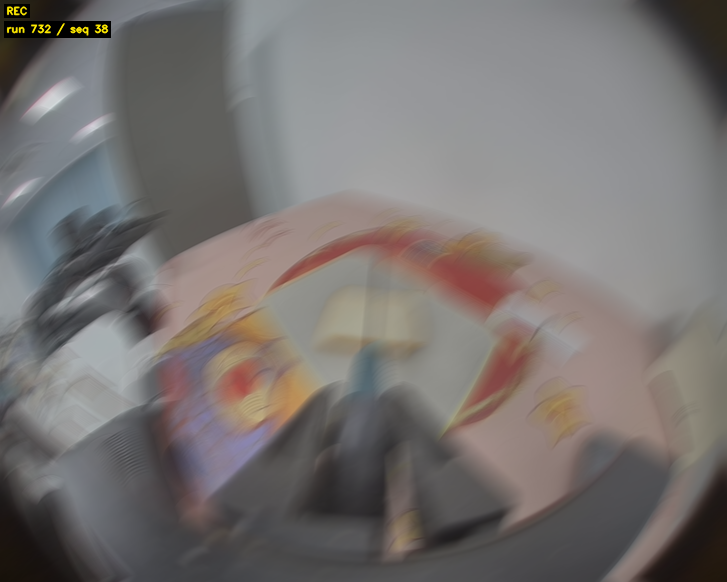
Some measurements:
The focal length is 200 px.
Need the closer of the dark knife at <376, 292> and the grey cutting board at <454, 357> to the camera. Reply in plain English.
Comparing the dark knife at <376, 292> and the grey cutting board at <454, 357>, the smaller distance from the camera belongs to the grey cutting board.
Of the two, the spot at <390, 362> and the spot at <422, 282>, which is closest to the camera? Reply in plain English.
Of the spot at <422, 282> and the spot at <390, 362>, the one nearer the lens is the spot at <390, 362>.
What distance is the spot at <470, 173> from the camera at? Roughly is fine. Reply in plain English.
Measured from the camera, the spot at <470, 173> is 35 centimetres away.
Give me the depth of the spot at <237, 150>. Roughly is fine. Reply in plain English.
As far as I can tell, the spot at <237, 150> is 60 centimetres from the camera.
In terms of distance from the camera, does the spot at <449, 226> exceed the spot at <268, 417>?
Yes.
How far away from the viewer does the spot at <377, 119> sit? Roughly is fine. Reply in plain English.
The z-distance from the camera to the spot at <377, 119> is 42 centimetres.
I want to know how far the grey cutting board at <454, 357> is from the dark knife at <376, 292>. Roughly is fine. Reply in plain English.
The estimated distance from the dark knife at <376, 292> to the grey cutting board at <454, 357> is 12 centimetres.
